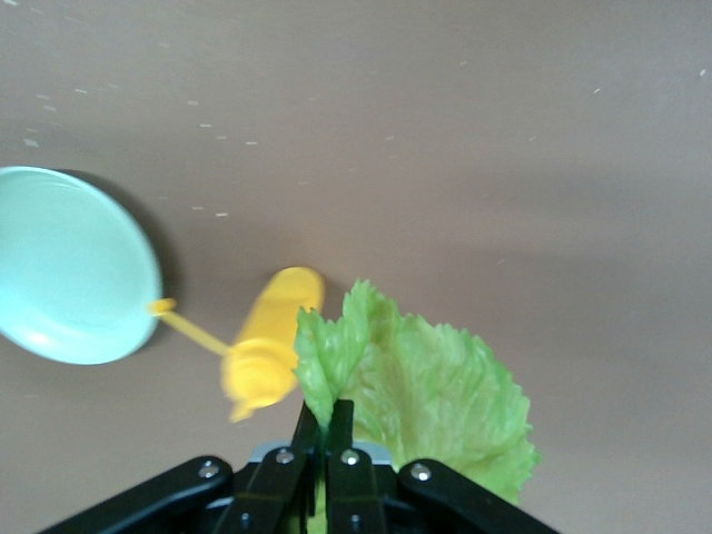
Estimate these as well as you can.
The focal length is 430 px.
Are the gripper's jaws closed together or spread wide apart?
Closed together
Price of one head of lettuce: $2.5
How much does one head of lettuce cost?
$2.5
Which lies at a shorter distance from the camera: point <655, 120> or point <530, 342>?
point <655, 120>
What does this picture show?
A black gripper holds a frilly green leaf near a yellow plastic object and a turquoise dish on a greyish-brown surface.
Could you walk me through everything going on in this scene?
A black gripper reaches in from the bottom edge and holds a ruffled, light green leaf over a plain greyish-brown surface. To the left are a yellow plastic object with a thin stem and a round, pale turquoise dish. Small pale flecks show up across the upper part of the view.
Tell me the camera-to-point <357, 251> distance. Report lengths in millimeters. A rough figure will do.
392
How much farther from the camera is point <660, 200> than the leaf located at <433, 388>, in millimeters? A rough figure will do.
188
